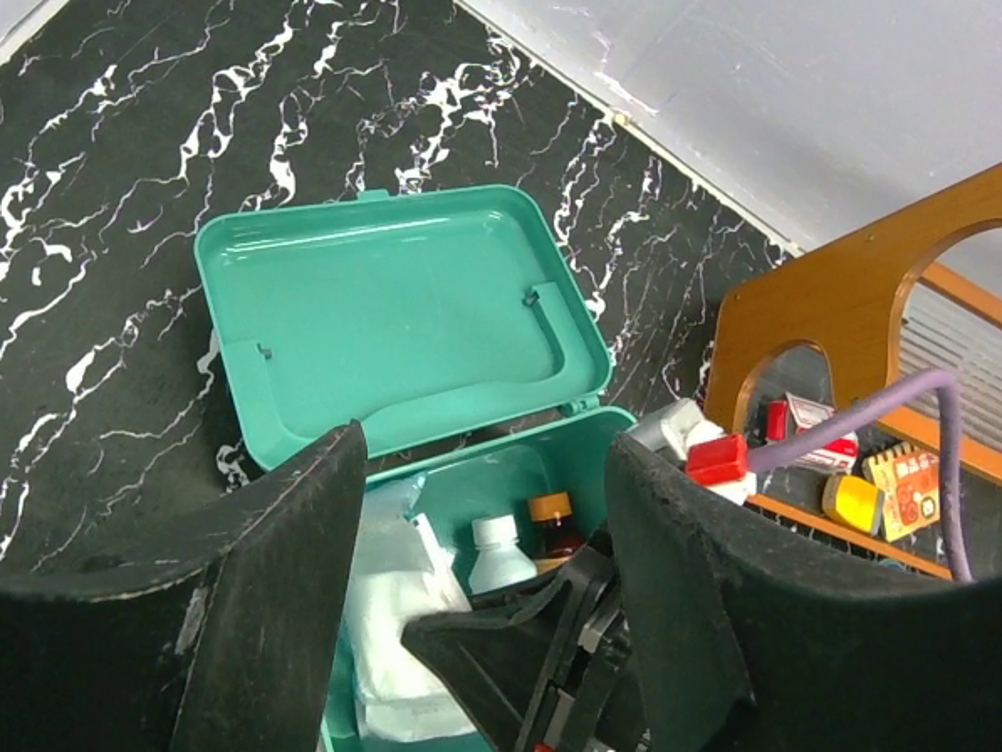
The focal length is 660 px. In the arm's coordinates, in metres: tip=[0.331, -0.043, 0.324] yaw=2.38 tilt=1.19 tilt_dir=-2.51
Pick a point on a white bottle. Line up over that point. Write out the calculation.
White bottle: at (499, 568)
Where the gripper would land: (297, 513)
Gap right in the image ≈ 0.123 m
Gap up in the image ≈ -0.033 m
Image right, in the arm's axes = (cos(yaw), sin(yaw)) = (cos(2.38), sin(2.38)) = (-0.724, 0.690)
Image up, in the arm's axes = (-sin(yaw), cos(yaw)) = (-0.690, -0.724)
Move = gap right * image right + gap up * image up = 0.123 * (-0.724, 0.690) + (-0.033) * (-0.690, -0.724) = (-0.066, 0.109) m
Target = tip + move = (0.331, -0.043) + (-0.066, 0.109) = (0.265, 0.066) m
Distance to move = sqrt((-0.066)^2 + 0.109^2) = 0.127 m
Lined up already (within 0.02 m)? 0.127 >= 0.02, so no
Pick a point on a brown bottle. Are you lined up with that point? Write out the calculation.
Brown bottle: at (553, 511)
Where the gripper would land: (297, 513)
Gap right in the image ≈ 0.165 m
Gap up in the image ≈ 0.004 m
Image right, in the arm's axes = (cos(yaw), sin(yaw)) = (cos(2.38), sin(2.38)) = (-0.724, 0.690)
Image up, in the arm's axes = (-sin(yaw), cos(yaw)) = (-0.690, -0.724)
Move = gap right * image right + gap up * image up = 0.165 * (-0.724, 0.690) + 0.004 * (-0.690, -0.724) = (-0.122, 0.111) m
Target = tip + move = (0.331, -0.043) + (-0.122, 0.111) = (0.209, 0.068) m
Distance to move = sqrt((-0.122)^2 + 0.111^2) = 0.165 m
Lined up (within 0.02 m)? 0.165 >= 0.02, so no
